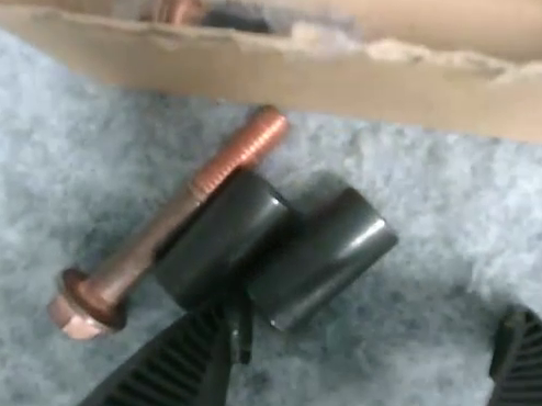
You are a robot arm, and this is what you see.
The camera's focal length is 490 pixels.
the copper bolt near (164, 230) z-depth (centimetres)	12.5
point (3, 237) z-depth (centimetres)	14.3
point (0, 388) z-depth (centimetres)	13.8
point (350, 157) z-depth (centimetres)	12.3
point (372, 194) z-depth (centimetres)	12.1
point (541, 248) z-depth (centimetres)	11.1
